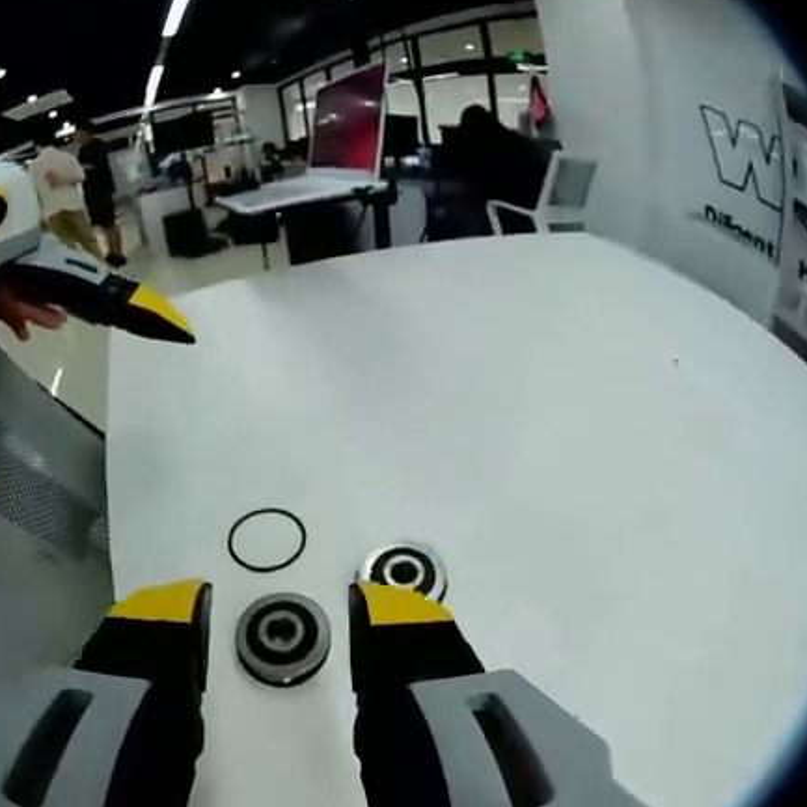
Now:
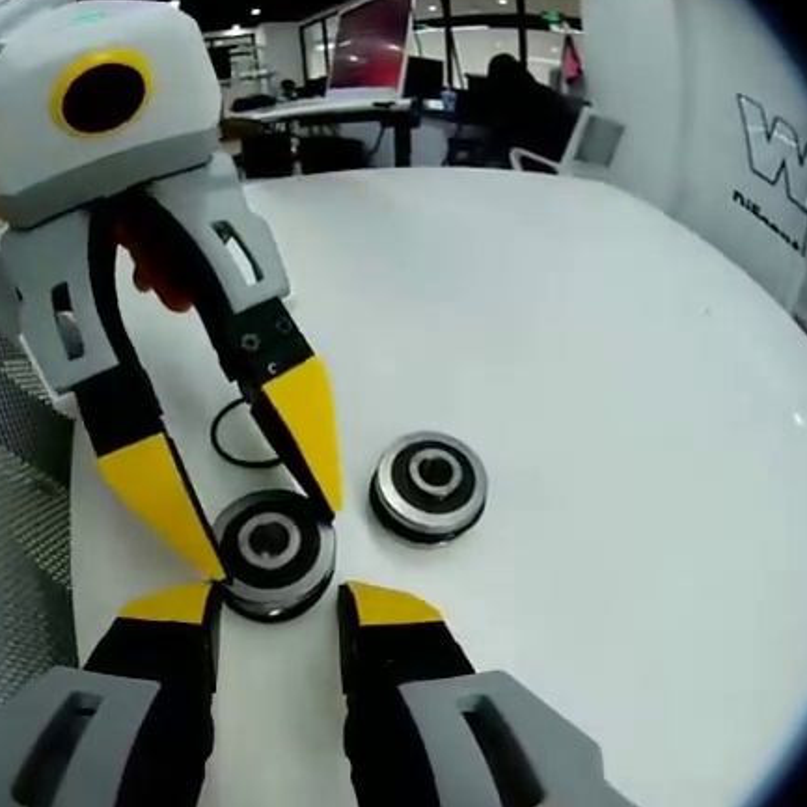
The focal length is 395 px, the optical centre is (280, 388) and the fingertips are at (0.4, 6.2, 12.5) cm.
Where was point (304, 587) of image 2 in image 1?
[309, 664]
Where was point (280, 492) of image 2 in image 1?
[289, 595]
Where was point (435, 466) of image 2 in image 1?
[403, 569]
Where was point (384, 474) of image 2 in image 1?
[364, 575]
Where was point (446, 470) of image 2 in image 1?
[412, 572]
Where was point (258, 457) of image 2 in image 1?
[269, 563]
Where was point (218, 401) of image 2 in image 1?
[233, 514]
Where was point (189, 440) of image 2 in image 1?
[209, 549]
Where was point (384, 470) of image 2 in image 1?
[364, 572]
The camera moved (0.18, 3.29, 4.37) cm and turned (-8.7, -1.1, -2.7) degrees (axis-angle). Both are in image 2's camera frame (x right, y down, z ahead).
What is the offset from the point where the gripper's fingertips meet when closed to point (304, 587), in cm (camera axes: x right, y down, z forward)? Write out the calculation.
Match in image 1: (309, 664)
Lens distortion: too large to triangulate
Estimated depth ≈ 10.9 cm
Right of the camera ≈ 0.7 cm
Down from the camera ≈ 6.0 cm
Offset = (right, down, depth) - fingertips = (0.7, 6.0, 10.9) - (0.4, 6.2, 12.5) = (0.3, -0.2, -1.6) cm
Between the fingers? yes
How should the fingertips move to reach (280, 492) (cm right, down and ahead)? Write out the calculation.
Match in image 1: (289, 595)
Lens distortion: too large to triangulate
Estimated depth ≈ 13.5 cm
Right of the camera = (x - centre x) * depth / focal length = (280 - 280) * 13.5 / 395 = 0.0 cm
Down from the camera = (y - centre y) * depth / focal length = (492 - 388) * 13.5 / 395 = 3.6 cm
Offset = (right, down, depth) - fingertips = (0.0, 3.6, 13.5) - (0.4, 6.2, 12.5) = (-0.4, -2.6, 1.0) cm
Between the fingers? no
